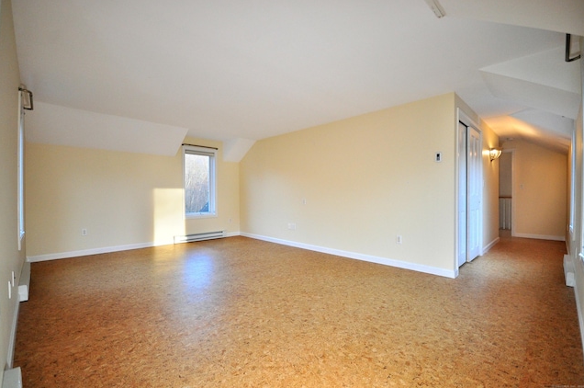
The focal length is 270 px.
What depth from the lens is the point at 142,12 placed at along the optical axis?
1.90 metres

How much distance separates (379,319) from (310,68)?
98.7 inches

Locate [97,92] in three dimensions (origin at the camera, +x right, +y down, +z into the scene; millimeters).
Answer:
(-2479, -1297, 3420)

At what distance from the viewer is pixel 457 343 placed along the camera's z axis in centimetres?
199

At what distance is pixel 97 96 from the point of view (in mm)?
3547

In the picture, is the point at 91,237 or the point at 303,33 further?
the point at 91,237

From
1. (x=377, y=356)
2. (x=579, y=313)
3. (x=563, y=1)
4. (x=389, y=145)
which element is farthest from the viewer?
(x=389, y=145)

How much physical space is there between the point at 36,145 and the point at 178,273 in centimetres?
332

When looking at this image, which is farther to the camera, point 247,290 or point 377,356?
point 247,290

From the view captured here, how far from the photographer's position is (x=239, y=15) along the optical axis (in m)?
1.93

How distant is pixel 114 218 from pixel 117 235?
13.5 inches

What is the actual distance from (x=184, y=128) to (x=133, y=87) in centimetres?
200

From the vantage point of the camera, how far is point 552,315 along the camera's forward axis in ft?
7.89

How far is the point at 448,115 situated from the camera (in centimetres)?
348

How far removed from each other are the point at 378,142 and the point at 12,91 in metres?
4.20

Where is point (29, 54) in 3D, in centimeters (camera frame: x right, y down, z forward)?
(-245, -130, 251)

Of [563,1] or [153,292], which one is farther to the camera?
[153,292]

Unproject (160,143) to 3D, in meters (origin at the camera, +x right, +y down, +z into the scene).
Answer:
(-2.66, -1.01, 5.40)

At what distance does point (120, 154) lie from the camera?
526cm

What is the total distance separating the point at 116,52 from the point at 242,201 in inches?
187

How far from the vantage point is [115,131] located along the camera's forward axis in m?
4.73

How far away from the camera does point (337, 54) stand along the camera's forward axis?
248 centimetres

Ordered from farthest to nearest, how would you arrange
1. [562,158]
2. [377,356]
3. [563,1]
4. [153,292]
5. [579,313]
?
[562,158]
[153,292]
[579,313]
[377,356]
[563,1]
